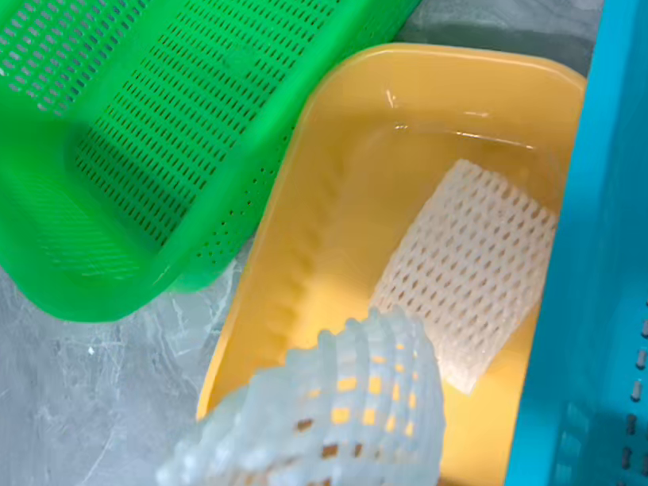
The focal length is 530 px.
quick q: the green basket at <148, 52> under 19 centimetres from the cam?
no
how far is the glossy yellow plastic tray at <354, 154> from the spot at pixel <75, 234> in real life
about 19.1 centimetres
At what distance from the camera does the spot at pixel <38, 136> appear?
about 42.0 centimetres
